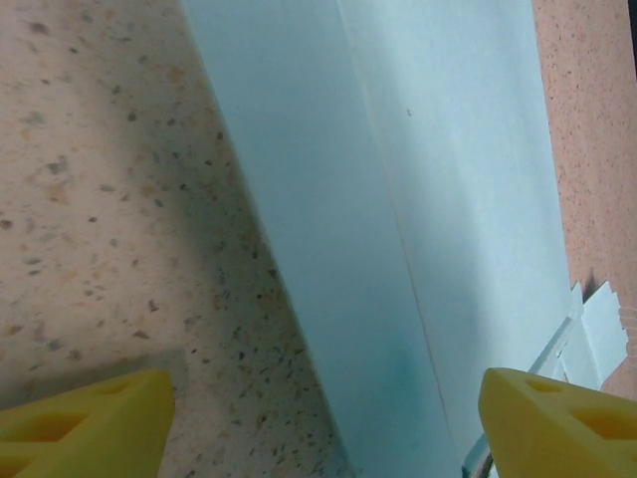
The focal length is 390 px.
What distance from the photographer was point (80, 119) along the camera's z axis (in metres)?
0.09

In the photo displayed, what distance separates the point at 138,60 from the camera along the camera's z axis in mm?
97

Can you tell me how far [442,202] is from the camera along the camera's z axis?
0.588 feet

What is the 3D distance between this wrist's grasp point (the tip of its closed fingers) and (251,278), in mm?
42

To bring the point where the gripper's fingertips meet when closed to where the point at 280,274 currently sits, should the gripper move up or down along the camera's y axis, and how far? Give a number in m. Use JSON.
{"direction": "up", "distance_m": 0.025}

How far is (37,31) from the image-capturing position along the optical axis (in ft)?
0.28

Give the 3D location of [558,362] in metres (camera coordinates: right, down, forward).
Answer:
(0.172, 0.086, 0.277)

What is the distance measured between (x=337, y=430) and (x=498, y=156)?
16.1 cm

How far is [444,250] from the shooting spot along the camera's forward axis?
0.18 metres

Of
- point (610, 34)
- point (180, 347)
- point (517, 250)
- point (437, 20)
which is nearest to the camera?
point (180, 347)

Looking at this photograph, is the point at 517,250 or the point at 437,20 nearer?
the point at 437,20

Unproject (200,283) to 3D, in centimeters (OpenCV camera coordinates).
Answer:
(-3.3, 1.1, 10.9)

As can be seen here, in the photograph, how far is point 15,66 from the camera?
82mm

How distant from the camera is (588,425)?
70mm

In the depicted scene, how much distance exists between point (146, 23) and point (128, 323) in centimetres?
7.6

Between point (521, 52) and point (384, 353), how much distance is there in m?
0.19

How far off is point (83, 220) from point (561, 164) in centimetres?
29.6

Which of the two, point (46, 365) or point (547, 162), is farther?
point (547, 162)

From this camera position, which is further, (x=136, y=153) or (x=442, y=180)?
(x=442, y=180)

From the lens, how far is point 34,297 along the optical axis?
3.32 inches

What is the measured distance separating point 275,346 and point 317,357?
0.061 feet

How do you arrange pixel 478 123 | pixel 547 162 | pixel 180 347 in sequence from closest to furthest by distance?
pixel 180 347
pixel 478 123
pixel 547 162

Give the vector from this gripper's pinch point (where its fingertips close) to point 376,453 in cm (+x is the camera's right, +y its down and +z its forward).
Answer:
(2.1, 5.0, 6.2)

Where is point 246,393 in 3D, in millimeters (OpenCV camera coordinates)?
(-22, 46, 118)

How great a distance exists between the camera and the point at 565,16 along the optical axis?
0.27 m

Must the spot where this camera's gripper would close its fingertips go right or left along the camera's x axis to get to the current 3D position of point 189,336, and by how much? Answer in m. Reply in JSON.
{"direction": "left", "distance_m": 0.037}
